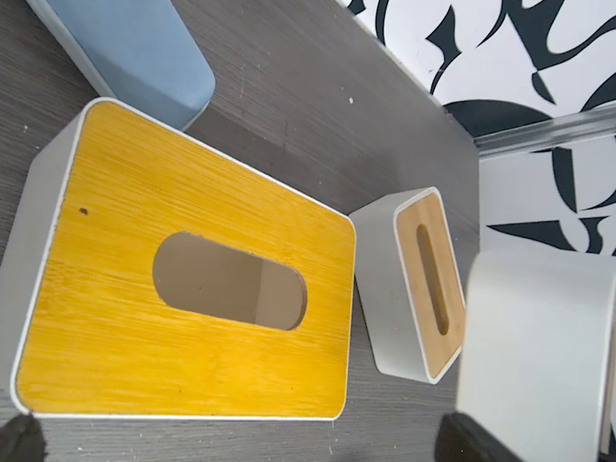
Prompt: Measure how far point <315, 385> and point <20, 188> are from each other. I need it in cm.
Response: 21.3 cm.

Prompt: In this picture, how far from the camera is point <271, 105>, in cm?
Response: 40.4 cm.

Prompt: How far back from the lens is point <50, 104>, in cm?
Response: 23.7 cm.

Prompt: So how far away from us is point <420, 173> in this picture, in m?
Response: 0.648 m.

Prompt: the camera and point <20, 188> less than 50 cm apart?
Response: Yep.

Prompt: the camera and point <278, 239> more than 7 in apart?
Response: Yep.

